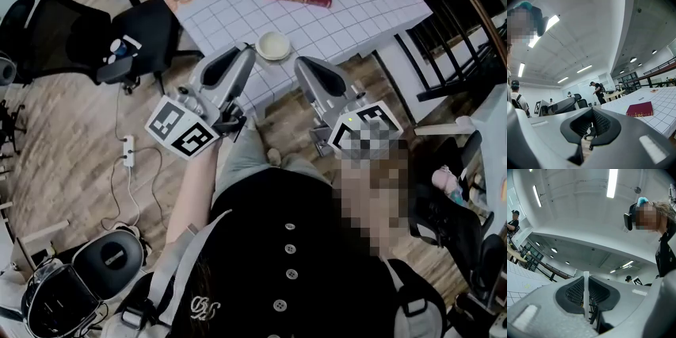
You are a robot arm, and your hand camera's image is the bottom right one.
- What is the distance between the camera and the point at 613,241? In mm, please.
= 1723
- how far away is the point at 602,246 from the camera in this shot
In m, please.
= 1.552
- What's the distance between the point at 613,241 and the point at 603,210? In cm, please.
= 149.8
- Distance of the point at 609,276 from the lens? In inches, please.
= 235.0
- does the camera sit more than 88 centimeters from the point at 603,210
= yes
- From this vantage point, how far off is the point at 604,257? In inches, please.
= 176.6
